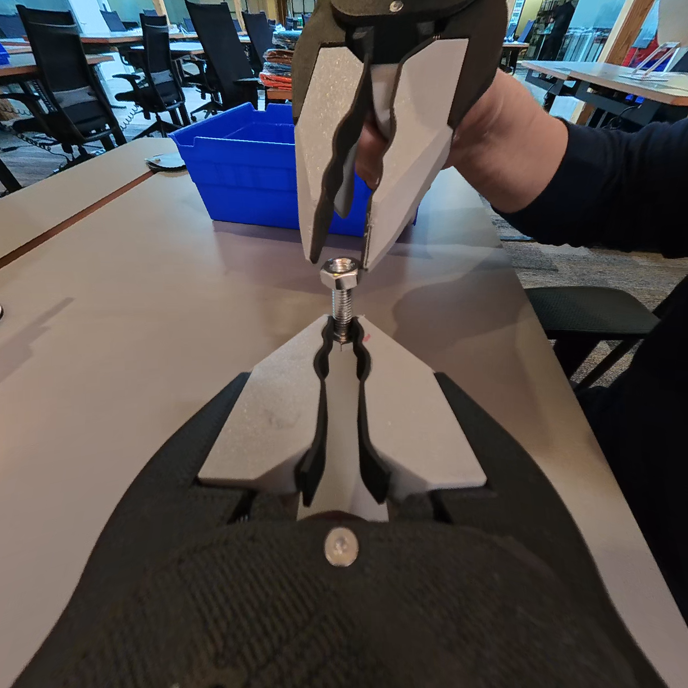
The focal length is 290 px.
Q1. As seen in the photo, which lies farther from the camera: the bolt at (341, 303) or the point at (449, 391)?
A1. The bolt at (341, 303).

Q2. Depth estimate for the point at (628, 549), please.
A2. 16 cm.

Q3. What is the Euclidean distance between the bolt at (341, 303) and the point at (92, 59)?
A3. 359 cm.

